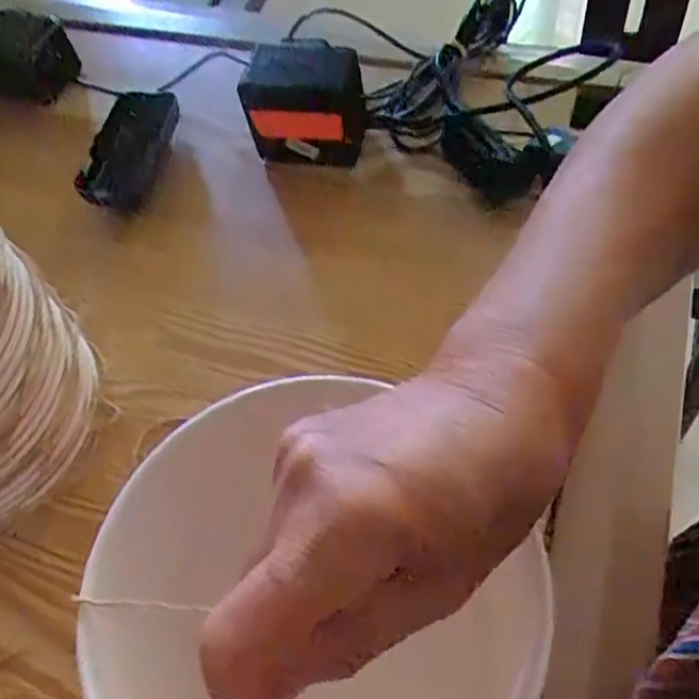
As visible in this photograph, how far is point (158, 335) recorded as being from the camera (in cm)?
48.8

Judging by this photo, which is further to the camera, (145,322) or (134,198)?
(134,198)

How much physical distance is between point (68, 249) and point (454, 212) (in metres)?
0.28

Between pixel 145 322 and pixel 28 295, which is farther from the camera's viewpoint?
pixel 145 322

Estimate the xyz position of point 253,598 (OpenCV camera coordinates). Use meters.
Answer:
(-0.024, 0.063, 0.185)

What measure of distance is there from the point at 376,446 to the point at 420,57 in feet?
1.53

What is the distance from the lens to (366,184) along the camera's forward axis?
53.6 centimetres

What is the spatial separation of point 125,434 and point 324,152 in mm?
249

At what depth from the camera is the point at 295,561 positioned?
186 mm

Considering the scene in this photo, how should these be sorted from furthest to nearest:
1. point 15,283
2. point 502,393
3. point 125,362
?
point 125,362 → point 15,283 → point 502,393

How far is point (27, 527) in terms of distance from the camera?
16.84 inches

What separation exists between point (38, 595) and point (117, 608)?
18.5cm

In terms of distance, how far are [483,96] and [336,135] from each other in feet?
0.48

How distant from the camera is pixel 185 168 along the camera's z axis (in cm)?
56.3

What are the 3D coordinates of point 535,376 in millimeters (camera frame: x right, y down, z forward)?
(58, 9, 229)

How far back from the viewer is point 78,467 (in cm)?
44.3

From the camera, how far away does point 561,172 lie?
11.55 inches

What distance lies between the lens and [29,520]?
43.0 centimetres

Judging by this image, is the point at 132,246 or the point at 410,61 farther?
the point at 410,61

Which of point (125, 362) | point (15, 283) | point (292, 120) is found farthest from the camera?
point (292, 120)

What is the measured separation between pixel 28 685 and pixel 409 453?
286 millimetres

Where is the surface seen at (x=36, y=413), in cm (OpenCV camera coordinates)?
(-16.7, 3.4, 38.9)

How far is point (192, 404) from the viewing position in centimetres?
45.3
